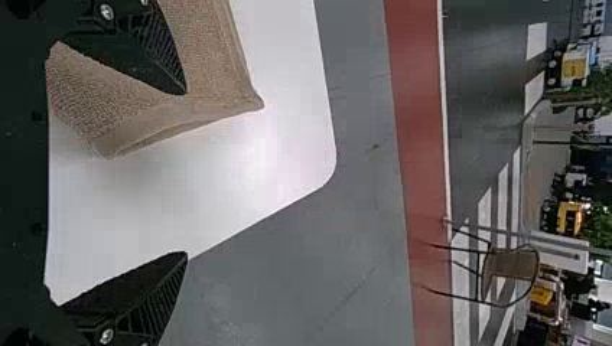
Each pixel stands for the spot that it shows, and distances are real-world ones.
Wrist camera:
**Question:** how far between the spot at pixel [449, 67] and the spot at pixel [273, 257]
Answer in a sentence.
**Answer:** The distance is about 2.37 metres.

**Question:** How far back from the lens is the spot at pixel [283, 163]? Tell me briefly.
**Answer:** About 0.35 metres from the camera.

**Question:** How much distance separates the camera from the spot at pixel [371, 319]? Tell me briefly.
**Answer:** About 2.15 metres.

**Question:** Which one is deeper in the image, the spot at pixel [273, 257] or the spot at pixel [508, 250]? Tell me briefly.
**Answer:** Probably the spot at pixel [508, 250].

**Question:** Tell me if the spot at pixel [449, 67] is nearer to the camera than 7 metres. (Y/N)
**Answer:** Y

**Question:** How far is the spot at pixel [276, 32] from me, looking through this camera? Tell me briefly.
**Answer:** Close to 0.32 metres.

